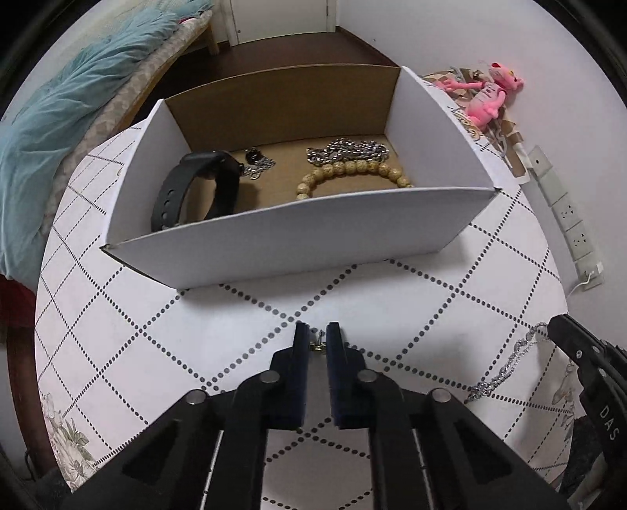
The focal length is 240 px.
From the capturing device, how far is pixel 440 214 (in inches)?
3.76

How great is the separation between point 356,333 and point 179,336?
10.9 centimetres

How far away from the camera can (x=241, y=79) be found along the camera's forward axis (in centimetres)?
11.9

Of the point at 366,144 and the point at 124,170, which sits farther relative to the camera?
the point at 366,144

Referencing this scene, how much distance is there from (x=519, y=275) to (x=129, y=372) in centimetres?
29.9

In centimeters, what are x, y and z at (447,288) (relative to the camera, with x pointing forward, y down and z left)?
(13.8, 1.4, -8.5)

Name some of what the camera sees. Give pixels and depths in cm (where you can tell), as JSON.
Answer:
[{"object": "beaded bracelet", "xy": [352, 170]}, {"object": "silver chain", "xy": [510, 363]}, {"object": "table", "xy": [412, 298], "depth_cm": 13.6}, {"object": "small gold earring", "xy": [318, 345], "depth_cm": 12.7}, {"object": "black watch", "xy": [196, 188], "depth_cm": 16.4}, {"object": "white box", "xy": [298, 239], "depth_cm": 10.1}]

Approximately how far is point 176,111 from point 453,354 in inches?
9.84

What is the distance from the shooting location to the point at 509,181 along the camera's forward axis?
0.566 ft

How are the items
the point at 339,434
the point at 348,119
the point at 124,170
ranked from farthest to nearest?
the point at 348,119 > the point at 339,434 > the point at 124,170

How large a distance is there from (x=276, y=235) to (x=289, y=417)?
0.07 m

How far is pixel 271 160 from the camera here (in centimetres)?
17.3

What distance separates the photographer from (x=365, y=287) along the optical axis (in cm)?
13.9

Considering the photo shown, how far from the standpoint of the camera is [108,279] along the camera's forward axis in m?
0.14

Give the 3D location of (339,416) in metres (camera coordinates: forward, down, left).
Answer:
(0.066, 0.048, -0.008)

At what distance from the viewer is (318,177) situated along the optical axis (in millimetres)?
161

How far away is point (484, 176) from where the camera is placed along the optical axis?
3.40 inches

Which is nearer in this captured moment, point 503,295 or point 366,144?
point 503,295
